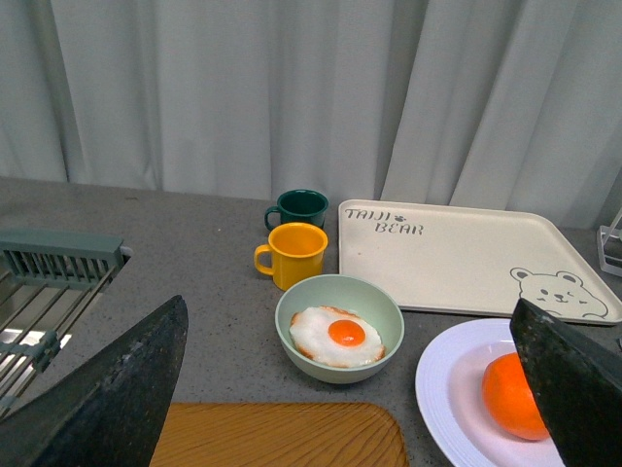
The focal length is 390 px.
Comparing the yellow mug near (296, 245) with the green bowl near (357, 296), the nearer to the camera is the green bowl.
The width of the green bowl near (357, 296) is 13 centimetres.
